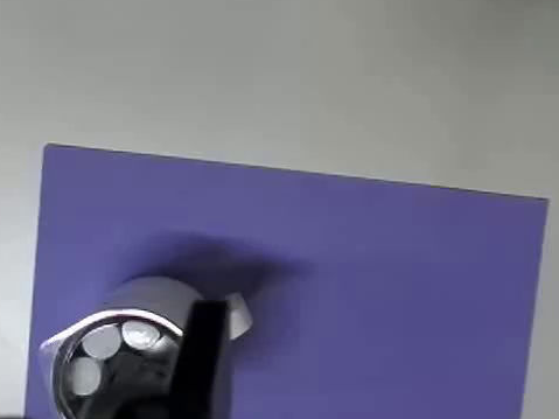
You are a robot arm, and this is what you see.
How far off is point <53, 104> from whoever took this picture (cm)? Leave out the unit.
54.9

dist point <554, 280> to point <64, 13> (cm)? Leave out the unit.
35.6

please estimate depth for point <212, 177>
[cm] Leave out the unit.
55.1

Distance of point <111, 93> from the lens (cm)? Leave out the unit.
54.7

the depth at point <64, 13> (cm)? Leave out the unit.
54.3

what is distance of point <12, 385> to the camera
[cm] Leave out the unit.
57.0

